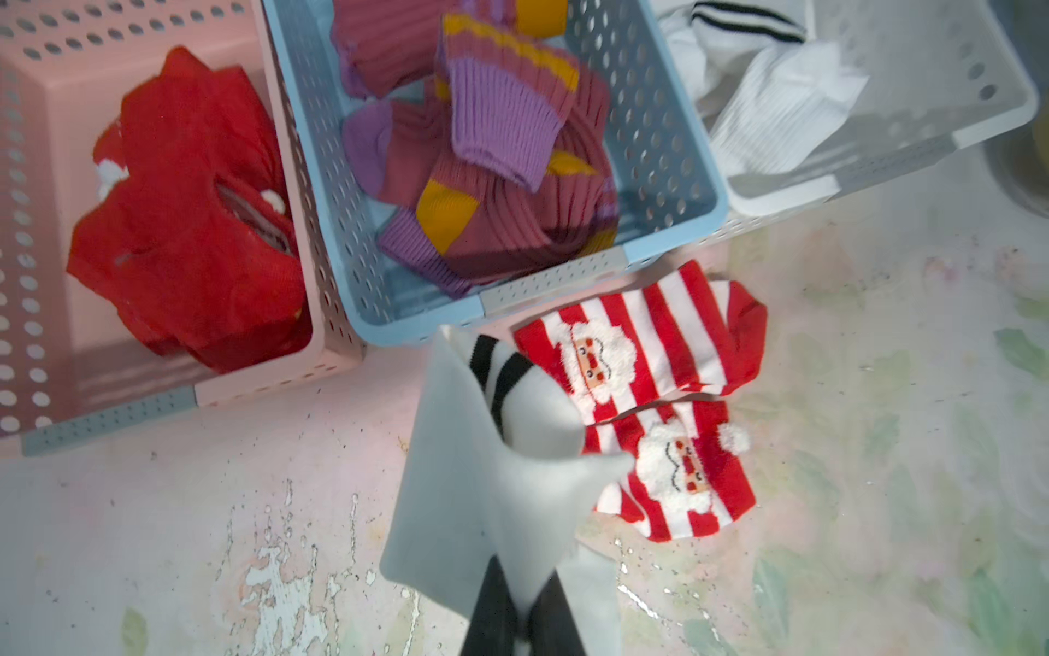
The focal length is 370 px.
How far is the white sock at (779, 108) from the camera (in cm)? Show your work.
True span ~ 6.2 cm
Edge pixels: (745, 73), (816, 146)
Span in the image = sqrt((816 - 745)**2 + (146 - 73)**2) = 102 px
Distance from the camera = focal length * true span / span in the image = 370 * 6.2 / 102 = 22.5 cm
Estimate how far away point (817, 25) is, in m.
0.289
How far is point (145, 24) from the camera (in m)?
0.268
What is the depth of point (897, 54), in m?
0.254
